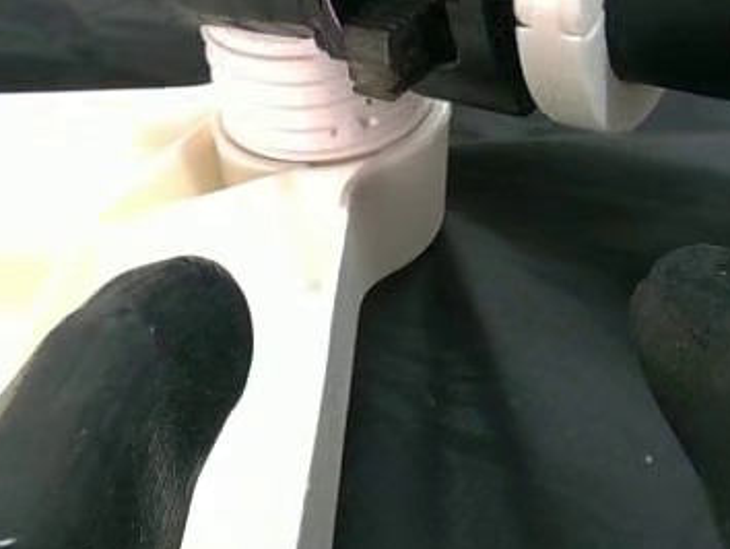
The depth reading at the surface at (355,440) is 160 mm.
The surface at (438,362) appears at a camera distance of 172 mm.
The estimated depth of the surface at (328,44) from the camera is 123 mm.
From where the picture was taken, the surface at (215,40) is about 156 mm away.
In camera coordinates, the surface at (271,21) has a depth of 129 mm.
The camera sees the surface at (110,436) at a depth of 65 mm.
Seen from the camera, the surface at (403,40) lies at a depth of 117 mm.
